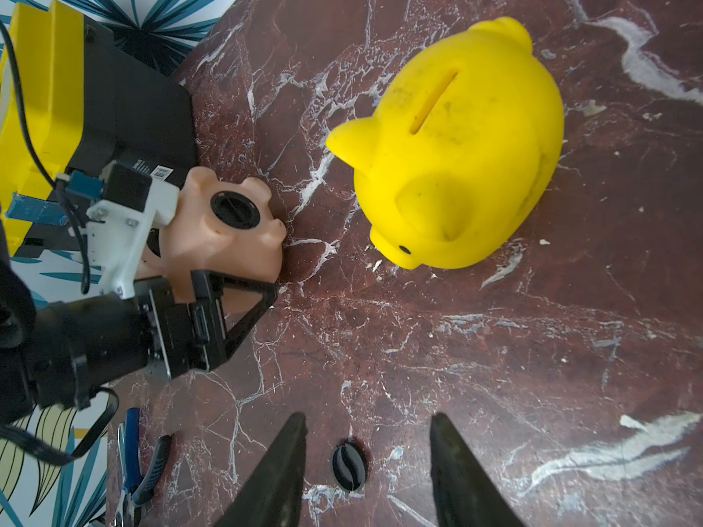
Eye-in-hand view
If I poke the left side of the pink piggy bank at (224, 237), as seen in the image, does it move closer to the loose black plug? Answer: yes
Suppose someone mistakenly exchanged the positions of the pink piggy bank at (224, 237) and the yellow piggy bank at (452, 150). Would the yellow piggy bank at (452, 150) end up on the left or right of the pink piggy bank at (224, 237) from this camera's view? Answer: left
Pulled directly away from the camera, would the loose black plug lead the way ahead of the yellow piggy bank at (452, 150)? Answer: yes
Suppose the yellow piggy bank at (452, 150) were placed in the pink piggy bank at (224, 237)'s spot. Would it appear larger in the camera image than it does now? Answer: no
If fog creeps into the image from the top edge, which of the yellow piggy bank at (452, 150) or the loose black plug is swallowed first? Answer: the yellow piggy bank
